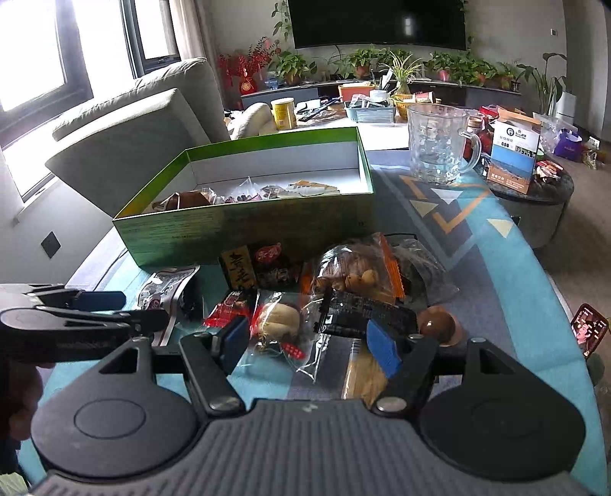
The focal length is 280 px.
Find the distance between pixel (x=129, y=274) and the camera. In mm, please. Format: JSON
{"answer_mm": 294}
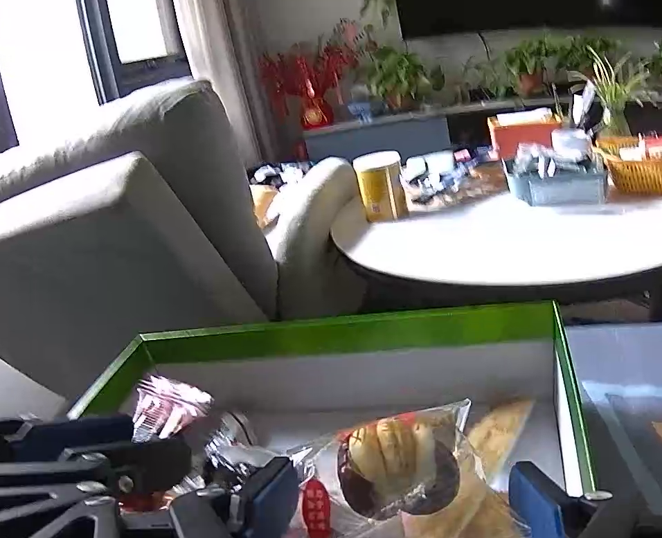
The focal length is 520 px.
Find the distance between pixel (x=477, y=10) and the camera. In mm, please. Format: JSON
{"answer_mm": 2160}
